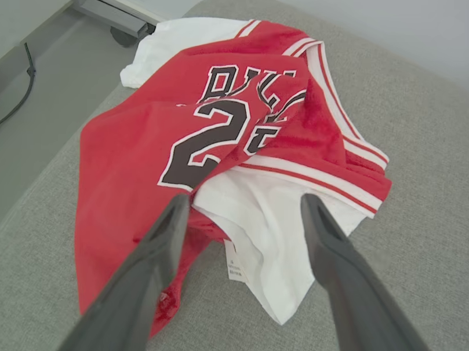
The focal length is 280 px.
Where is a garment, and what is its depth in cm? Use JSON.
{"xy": [233, 133], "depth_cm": 19.1}
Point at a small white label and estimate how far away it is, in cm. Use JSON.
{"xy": [235, 272], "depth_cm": 20.0}
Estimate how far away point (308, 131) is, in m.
0.228
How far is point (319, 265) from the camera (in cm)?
8.4
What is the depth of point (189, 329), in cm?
19.5
